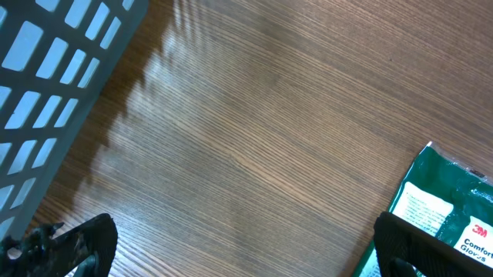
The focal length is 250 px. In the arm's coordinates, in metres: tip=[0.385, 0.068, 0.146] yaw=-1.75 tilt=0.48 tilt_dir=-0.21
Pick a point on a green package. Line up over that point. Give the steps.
Green package: pixel (454, 208)
Where the gripper would land: (243, 175)
Gap right in the picture ≈ 0.216 m
Gap up in the picture ≈ -0.030 m
Picture right, in the arm's axes = (cos(yaw), sin(yaw)) = (cos(-1.75), sin(-1.75)) = (-0.178, -0.984)
Picture up, in the arm's axes = (-sin(yaw), cos(yaw)) = (0.984, -0.178)
Move = gap right × picture right + gap up × picture up = 0.216 × (-0.178, -0.984) + (-0.030) × (0.984, -0.178) = (-0.068, -0.207) m
Goal = tip + move = (0.385, 0.068) + (-0.068, -0.207) = (0.317, -0.139) m
Length of the move = √((-0.068)² + (-0.207)²) = 0.218 m
Lined up to begin with (within 0.02 m)? 0.218 ≥ 0.02, so no
